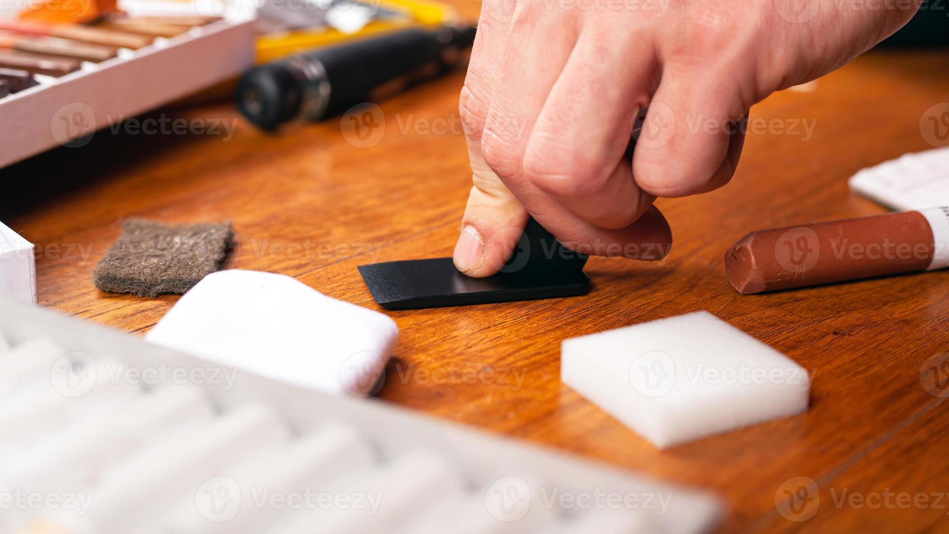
How far is the black plastic scraper from me, looking through this camera? 0.350 m
How distant is the brown wax crayon stick at (174,19) from the white foam sponge at (683,377)? 0.298 m
What's the distance to the white foam sponge at (683,377) from the camera position? 0.294 m
Under 0.2 m from the camera, the brown wax crayon stick at (174,19)? no
Do you think the surface at (773,310) or the surface at (683,444) is closer to the camera? the surface at (683,444)
